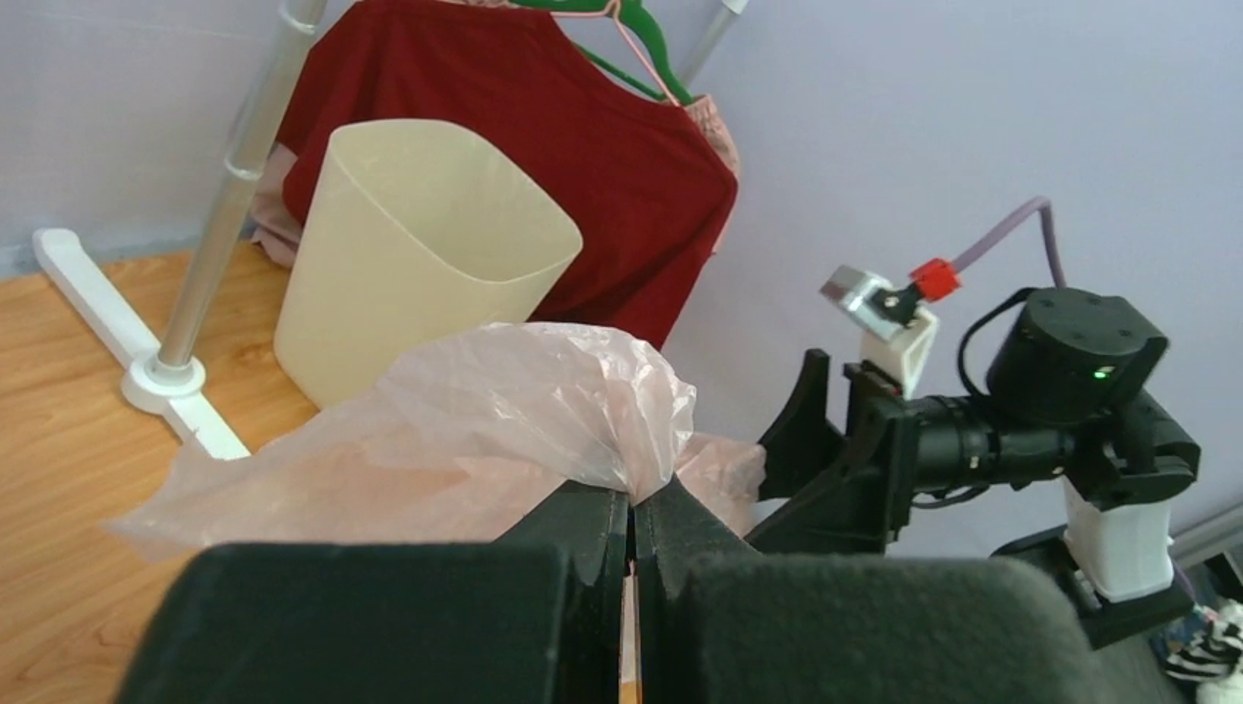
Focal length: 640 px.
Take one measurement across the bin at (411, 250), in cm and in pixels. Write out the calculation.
Actual size ≈ 26.2 cm
Edge pixels: (287, 288), (531, 180)
Size in the image = √((531 - 287)² + (288 - 180)²) = 267 px
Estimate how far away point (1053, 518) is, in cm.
76.4
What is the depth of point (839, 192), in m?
0.749
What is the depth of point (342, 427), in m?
0.137
